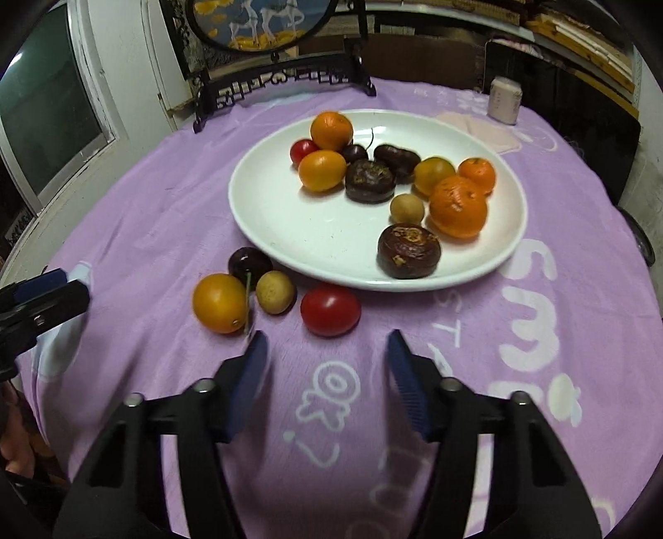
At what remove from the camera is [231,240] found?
0.201 metres

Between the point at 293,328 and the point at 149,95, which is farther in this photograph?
the point at 149,95

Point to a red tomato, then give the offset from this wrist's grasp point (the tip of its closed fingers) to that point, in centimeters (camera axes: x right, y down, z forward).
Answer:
(329, 309), offset (-0.1, -1.6, 0.2)

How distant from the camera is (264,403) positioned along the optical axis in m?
0.124

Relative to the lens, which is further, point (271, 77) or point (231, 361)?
point (271, 77)

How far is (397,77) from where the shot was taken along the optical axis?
2.812 feet

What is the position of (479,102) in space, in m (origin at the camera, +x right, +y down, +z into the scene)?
(0.340, -0.380, 0.407)

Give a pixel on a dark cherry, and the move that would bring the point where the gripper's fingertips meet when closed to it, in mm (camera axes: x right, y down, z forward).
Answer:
(249, 264), offset (-51, -40, 25)

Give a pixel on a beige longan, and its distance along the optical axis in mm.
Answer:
[274, 291], 145 mm

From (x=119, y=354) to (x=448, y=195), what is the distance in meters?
0.270

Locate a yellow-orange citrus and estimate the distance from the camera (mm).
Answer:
(220, 303), 131 mm

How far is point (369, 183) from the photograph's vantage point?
0.189m

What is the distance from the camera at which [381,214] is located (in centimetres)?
19.3

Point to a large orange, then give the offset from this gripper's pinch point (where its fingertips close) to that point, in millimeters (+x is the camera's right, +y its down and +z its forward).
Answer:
(458, 207), offset (84, -78, 19)

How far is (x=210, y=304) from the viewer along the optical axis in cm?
13.2

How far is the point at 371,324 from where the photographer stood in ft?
0.481

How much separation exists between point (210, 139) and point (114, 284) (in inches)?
12.02

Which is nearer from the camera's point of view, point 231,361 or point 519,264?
point 231,361

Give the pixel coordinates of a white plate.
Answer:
(265,231)

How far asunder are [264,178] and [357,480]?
0.798 ft

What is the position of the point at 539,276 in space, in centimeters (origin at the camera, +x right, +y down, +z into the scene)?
(16.2, 0.4, 14.6)

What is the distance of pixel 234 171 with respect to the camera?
0.202 meters

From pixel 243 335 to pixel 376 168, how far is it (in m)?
0.158
